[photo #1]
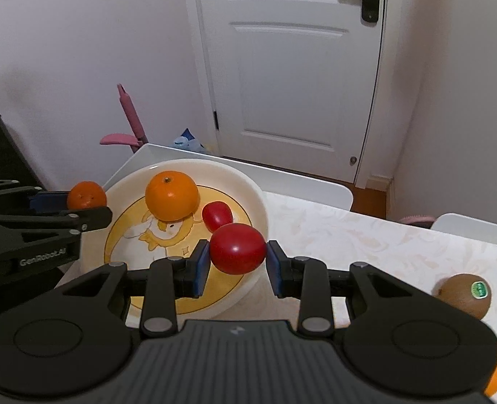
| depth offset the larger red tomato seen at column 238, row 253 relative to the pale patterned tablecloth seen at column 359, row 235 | -14 cm |
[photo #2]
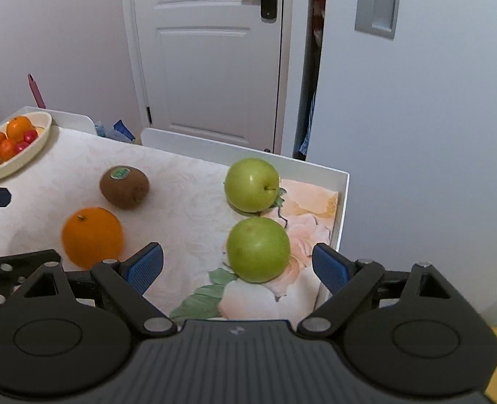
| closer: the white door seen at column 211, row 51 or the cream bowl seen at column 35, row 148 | the cream bowl |
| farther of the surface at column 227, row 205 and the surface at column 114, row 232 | the surface at column 227, row 205 |
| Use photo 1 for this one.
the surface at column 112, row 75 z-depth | 73 cm |
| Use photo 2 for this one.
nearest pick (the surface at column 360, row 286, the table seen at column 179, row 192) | the surface at column 360, row 286 |
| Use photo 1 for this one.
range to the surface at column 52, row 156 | 61 cm |
